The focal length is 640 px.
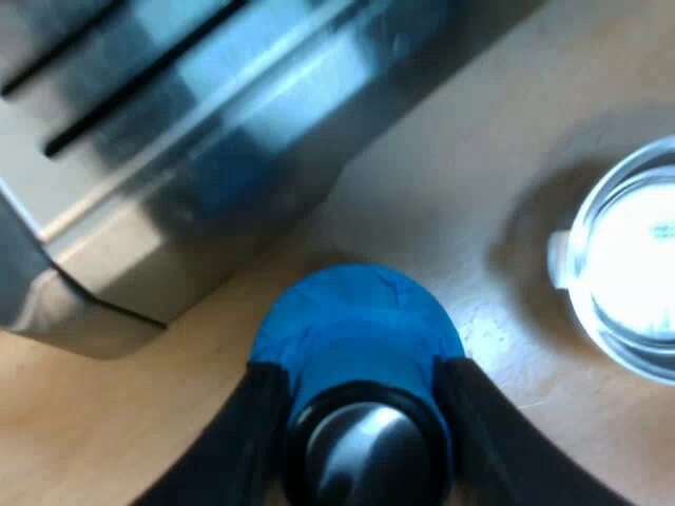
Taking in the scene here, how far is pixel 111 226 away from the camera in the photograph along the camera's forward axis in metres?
0.13

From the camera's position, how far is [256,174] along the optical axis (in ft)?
0.45

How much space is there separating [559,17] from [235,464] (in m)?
0.16

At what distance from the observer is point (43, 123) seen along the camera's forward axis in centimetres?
12.7

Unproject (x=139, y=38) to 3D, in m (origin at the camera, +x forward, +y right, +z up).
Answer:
(0.126, -0.040, 0.045)

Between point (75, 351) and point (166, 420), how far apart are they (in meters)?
0.04

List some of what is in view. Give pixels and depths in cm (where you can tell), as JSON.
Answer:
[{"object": "wooden table", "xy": [475, 190], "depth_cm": 18.4}, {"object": "blue tamper", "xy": [353, 322], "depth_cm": 12.3}, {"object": "measuring glass", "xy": [633, 274]}]

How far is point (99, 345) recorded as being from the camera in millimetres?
157

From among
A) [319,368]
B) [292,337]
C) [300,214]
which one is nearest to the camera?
[319,368]

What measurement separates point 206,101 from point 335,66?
0.03 m

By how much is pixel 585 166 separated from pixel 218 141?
0.11m

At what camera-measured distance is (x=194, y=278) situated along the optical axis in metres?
0.16

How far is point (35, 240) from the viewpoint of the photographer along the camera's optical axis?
128 mm

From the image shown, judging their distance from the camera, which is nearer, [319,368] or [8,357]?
[319,368]

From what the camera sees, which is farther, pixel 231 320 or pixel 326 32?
pixel 231 320

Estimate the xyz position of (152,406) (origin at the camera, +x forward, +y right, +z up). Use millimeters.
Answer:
(186, -56, -40)

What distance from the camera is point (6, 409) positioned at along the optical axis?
186mm

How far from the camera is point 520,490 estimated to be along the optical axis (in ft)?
0.25
